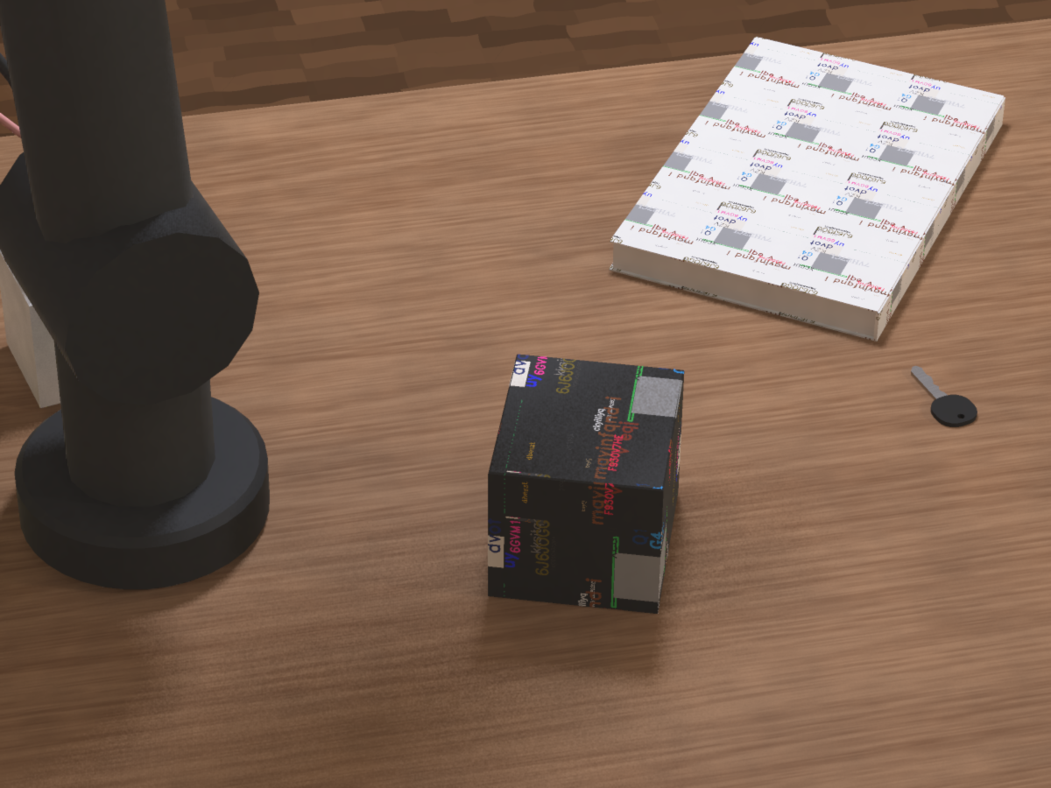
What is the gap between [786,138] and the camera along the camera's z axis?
188.9 cm

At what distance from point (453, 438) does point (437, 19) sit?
1958mm

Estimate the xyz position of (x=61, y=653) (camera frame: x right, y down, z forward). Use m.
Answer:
(-0.227, 0.127, 1.573)

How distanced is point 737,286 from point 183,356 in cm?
38.2

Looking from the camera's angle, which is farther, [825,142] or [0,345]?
[825,142]

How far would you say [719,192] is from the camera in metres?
1.846

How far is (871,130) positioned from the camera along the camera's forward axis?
1897 millimetres

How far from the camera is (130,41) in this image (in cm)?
144.0

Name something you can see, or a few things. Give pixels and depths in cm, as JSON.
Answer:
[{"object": "box", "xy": [584, 483], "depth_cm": 155.2}, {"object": "book", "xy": [810, 187], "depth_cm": 185.1}]

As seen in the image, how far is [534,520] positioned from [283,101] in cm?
196.4

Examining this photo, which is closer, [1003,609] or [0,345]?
[1003,609]

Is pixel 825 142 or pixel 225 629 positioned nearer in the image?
pixel 225 629

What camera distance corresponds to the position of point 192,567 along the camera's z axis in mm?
1604

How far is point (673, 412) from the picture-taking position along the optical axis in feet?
5.226

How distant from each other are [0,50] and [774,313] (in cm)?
193.3

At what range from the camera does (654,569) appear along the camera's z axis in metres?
1.580

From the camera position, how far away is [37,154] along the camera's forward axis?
1483 millimetres

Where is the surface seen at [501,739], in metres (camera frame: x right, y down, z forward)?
(-0.011, 0.164, 1.530)
